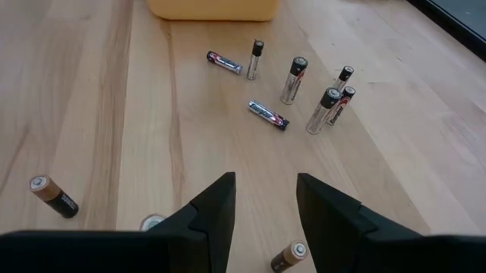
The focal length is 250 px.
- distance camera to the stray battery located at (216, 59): 27.5 centimetres.
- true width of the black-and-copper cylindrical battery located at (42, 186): 1.1 centimetres.
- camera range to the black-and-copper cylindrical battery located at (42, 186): 12.8 centimetres.
